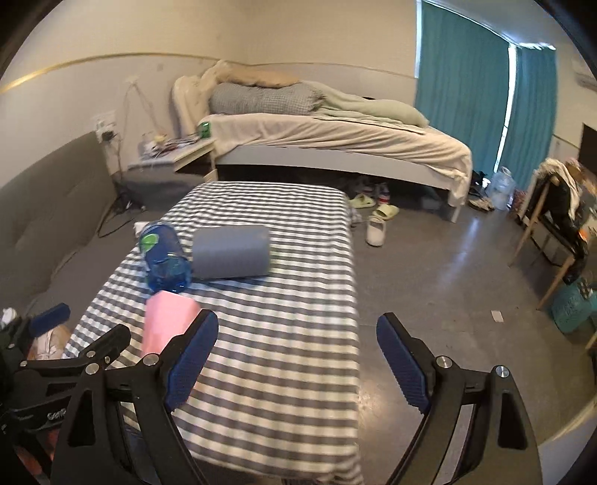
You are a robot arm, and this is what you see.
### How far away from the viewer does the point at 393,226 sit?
139.7 cm.

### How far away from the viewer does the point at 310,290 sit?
30.3 cm.

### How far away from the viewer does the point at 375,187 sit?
162.8 cm.

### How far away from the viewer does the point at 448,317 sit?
83.2 cm.

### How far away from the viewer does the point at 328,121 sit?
128.3 cm.

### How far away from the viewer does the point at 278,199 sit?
51.3 cm.

